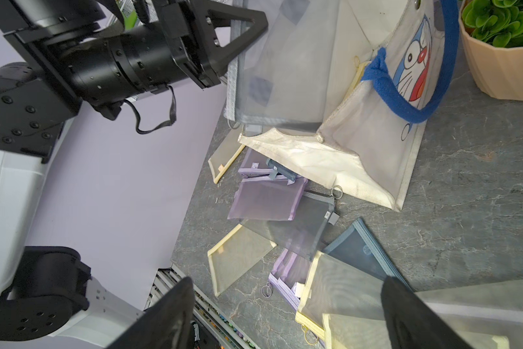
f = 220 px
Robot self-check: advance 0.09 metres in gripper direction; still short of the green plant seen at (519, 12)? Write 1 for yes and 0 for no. 1
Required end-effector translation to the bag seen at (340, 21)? Right by 0.082 metres, up by 0.125 metres, forward by 0.344 metres
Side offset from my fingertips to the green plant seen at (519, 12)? Right by 0.237 metres
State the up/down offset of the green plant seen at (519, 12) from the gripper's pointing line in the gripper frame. Up by 0.120 metres
